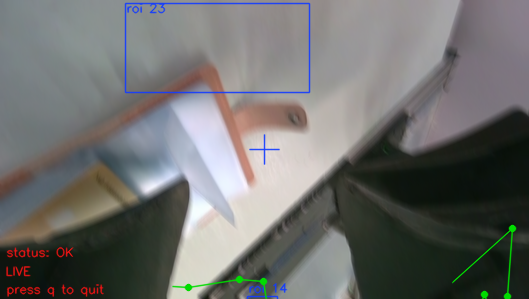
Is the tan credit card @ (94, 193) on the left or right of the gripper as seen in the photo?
Left.

